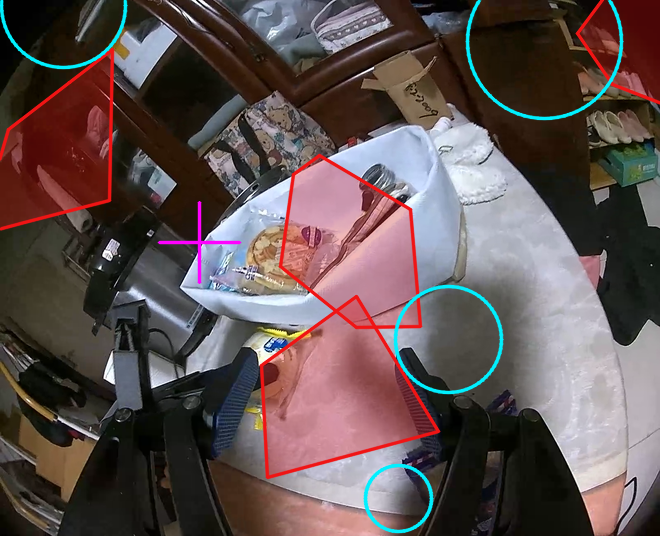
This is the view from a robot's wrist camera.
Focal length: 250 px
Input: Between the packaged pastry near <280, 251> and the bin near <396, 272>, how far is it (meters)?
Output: 0.153 meters.
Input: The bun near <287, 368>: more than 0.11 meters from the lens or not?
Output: Yep.
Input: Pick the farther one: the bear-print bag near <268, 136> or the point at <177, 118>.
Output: The point at <177, 118>.
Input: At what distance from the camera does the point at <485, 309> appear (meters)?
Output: 0.166 meters.
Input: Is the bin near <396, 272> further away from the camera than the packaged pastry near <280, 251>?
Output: Nope.
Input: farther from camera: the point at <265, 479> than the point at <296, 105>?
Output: Nope.
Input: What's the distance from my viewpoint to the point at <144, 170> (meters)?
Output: 0.733 meters.
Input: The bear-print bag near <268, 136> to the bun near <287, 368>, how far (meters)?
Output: 0.450 meters.
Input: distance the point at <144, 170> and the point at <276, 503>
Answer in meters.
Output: 1.097 meters.
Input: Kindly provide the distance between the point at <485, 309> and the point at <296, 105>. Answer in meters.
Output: 0.588 meters.
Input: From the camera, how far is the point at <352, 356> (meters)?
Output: 0.218 meters.
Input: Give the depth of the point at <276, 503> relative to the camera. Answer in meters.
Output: 0.163 meters.
